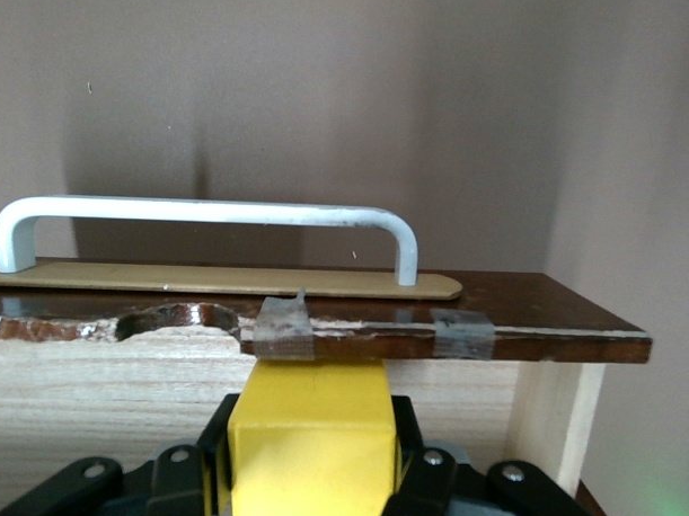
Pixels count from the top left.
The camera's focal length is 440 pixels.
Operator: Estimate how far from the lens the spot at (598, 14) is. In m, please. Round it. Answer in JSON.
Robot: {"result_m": 0.29}
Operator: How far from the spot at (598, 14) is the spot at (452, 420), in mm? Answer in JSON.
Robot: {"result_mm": 278}
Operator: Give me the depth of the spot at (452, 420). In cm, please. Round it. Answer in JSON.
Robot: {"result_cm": 24}
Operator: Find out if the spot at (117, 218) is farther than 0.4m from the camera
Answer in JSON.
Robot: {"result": false}
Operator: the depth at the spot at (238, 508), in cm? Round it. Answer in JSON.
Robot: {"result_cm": 13}
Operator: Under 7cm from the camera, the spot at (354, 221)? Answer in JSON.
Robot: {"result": false}
